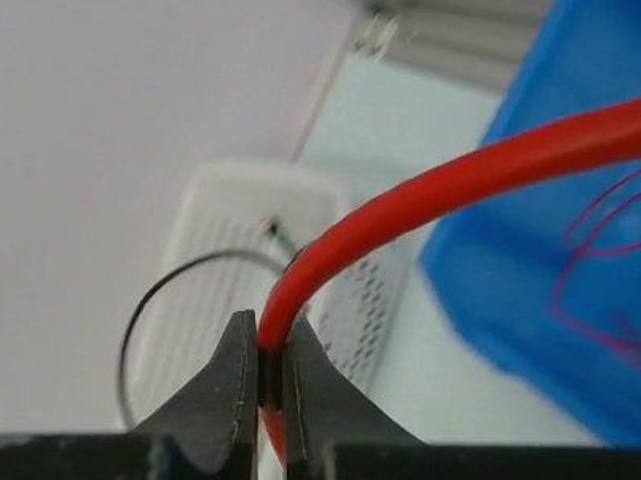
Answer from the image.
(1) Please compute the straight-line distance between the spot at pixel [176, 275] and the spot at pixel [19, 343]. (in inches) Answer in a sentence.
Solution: I'd say 7.5 inches.
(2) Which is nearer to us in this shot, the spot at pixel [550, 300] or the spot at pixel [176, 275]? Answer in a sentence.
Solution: I'd say the spot at pixel [550, 300].
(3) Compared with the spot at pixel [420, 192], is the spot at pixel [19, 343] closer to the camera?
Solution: no
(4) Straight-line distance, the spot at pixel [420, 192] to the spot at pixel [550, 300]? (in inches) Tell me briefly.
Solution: About 13.0 inches apart.
